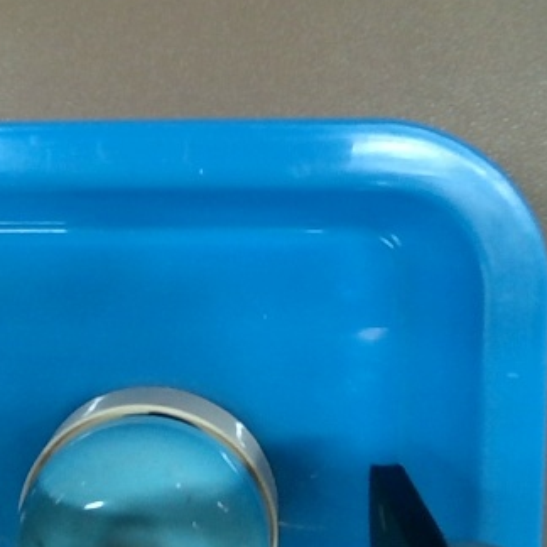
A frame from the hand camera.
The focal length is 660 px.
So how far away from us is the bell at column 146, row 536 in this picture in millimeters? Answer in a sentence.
The bell at column 146, row 536 sits 135 mm from the camera.
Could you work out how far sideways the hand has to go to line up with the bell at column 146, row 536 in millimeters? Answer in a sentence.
Laterally, the bell at column 146, row 536 lies away from the gripper tips by 5 mm to the left.
